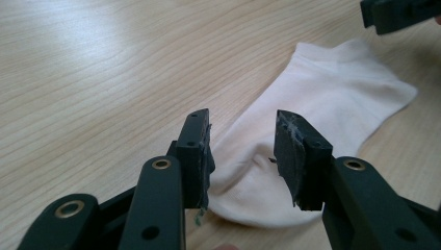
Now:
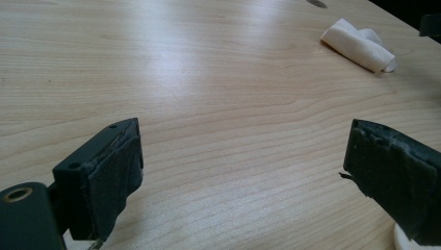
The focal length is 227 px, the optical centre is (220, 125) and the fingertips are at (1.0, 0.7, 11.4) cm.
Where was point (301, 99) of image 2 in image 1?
[131, 45]
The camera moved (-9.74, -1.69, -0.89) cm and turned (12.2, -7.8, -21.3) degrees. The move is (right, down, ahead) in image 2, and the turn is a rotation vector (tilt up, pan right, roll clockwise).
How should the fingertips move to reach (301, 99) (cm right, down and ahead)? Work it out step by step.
Same point in image 1: (131, 45)
Lens distortion: small
Without the rotation = (131, 45) rotated by (-12.2, 7.8, 21.3) degrees = (192, 78)
Disparity in x = 192 - 301 = -109 px
Pixels from centre = 192 - 220 = -28 px
Depth = (focal length * move right - pixels from centre * move ahead) / disparity = (227 * (-9.74) - (-28) * (-0.89)) / (-109) = (-2210.98 - 24.92) / (-109) = -2235.9 / (-109) = 20.5 cm
Right of the camera = (x - centre x) * depth / focal length = (301 - 220) * 20.5 / 227 = 7.3 cm
Down from the camera = (y - centre y) * depth / focal length = (99 - 125) * 20.5 / 227 = -2.3 cm
Offset = (right, down, depth) - fingertips = (7.3, -2.3, 20.5) - (1.0, 0.7, 11.4) = (6.3, -3.0, 9.1) cm
If I closed now, would that point be between the fingertips? no
